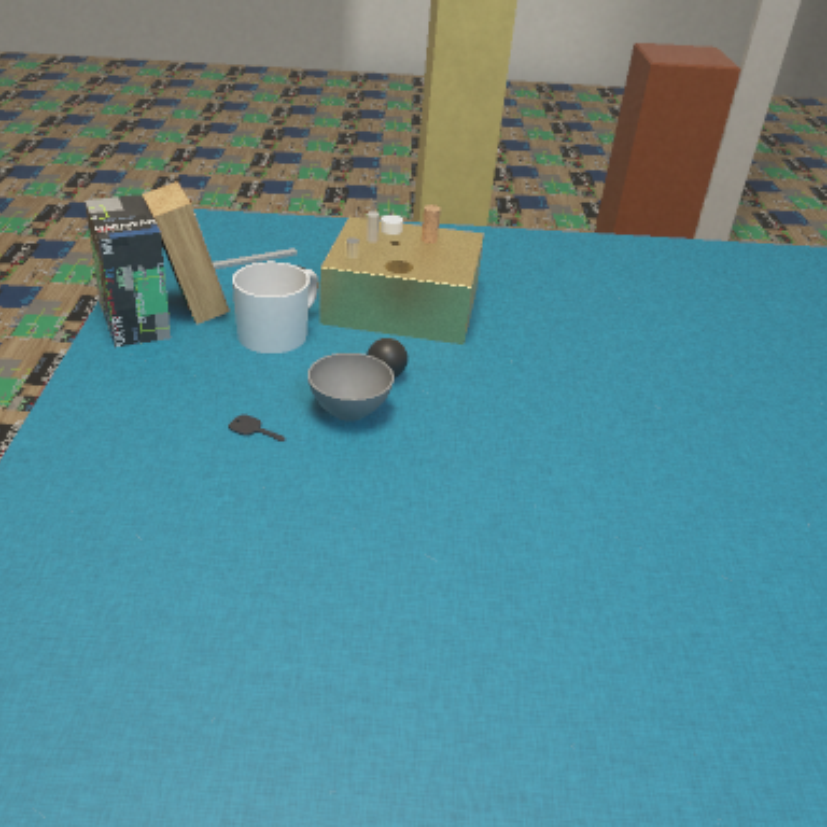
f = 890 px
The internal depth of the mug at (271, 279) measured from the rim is 6.7 cm.
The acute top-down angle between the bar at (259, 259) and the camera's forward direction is 57°.
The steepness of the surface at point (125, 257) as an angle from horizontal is 90°.
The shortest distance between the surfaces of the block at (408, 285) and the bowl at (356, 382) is 11.4 cm.
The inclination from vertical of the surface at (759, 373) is 90°.
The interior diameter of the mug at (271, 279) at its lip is 7.7 cm.
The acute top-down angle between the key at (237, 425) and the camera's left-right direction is 26°.
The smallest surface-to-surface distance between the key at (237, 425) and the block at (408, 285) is 19.4 cm.
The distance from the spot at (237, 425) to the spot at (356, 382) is 12.8 cm.
